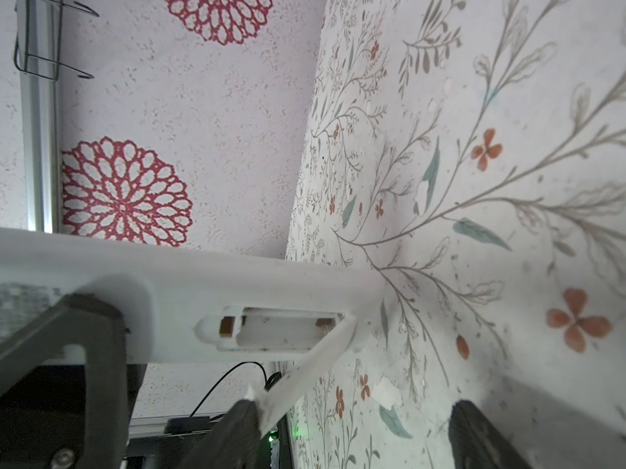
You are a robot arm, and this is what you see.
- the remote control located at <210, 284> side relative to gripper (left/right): Left
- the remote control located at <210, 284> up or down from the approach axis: Up
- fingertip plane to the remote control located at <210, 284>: 3.4 cm
